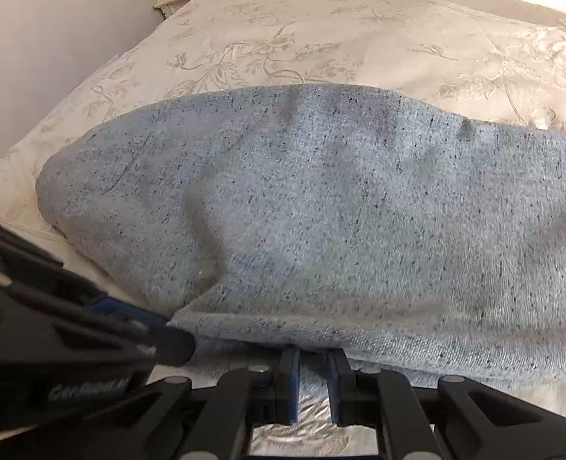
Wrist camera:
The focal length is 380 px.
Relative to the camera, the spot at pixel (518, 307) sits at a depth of 179 mm.
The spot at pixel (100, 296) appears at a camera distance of 158 mm.
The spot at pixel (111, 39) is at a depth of 1439 mm.
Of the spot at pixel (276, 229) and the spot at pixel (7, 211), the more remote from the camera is the spot at pixel (7, 211).
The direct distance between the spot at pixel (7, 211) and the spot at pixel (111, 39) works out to 1354 mm.
